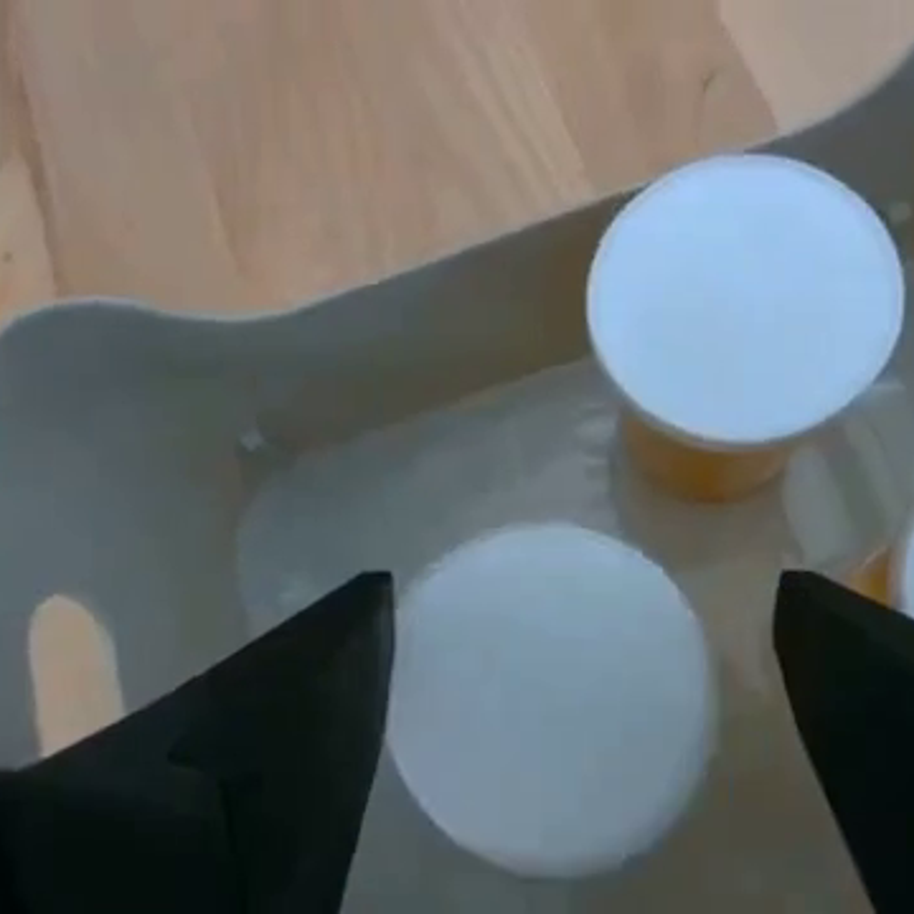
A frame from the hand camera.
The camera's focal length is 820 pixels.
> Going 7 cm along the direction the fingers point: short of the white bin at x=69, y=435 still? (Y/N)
N
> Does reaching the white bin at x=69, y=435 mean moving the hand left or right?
left
